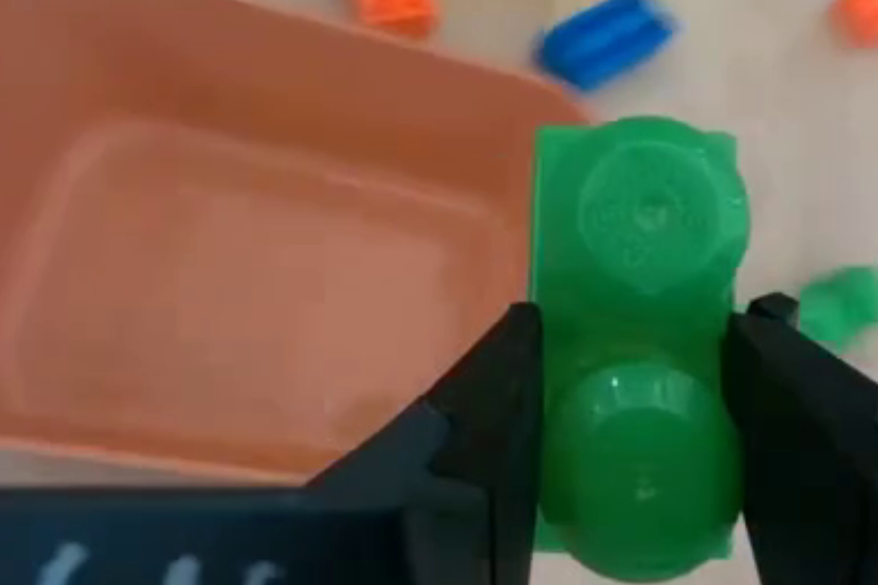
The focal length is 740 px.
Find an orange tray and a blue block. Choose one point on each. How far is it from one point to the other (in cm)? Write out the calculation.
Orange tray: pixel (174, 250), depth ≈ 26.5 cm
Blue block: pixel (613, 35), depth ≈ 34.1 cm
Difference in the image plane ≈ 19.0 cm
Depth difference = 34.1 - 26.5 = 7.6 cm
Total distance = √(difference in the image plane² + depth difference²) = √(19.0² + 7.6²) = 20.5 cm
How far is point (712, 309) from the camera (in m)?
0.092
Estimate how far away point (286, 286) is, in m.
0.272
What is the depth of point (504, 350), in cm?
8.8
